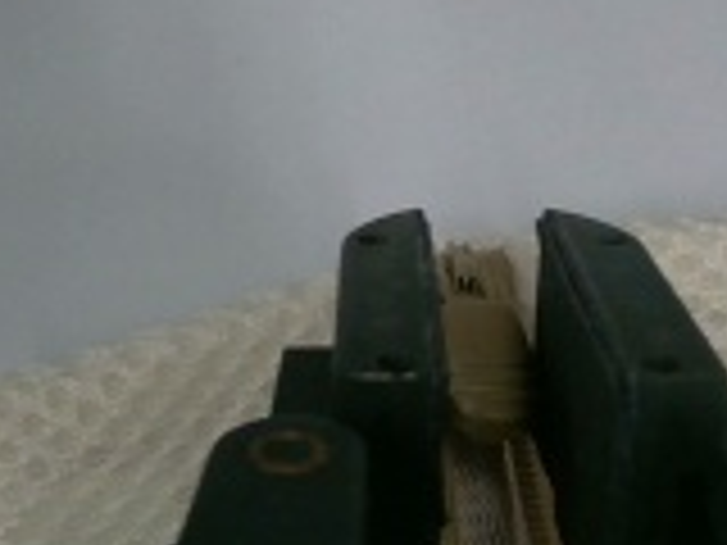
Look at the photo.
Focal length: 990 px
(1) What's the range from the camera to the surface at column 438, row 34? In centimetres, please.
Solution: Approximately 13.7 cm.
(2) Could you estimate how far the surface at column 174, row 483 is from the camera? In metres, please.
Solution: Approximately 0.113 m.
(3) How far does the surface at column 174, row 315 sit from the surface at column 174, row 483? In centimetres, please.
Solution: Approximately 2.5 cm.
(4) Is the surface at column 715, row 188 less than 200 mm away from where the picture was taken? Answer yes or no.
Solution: Yes.
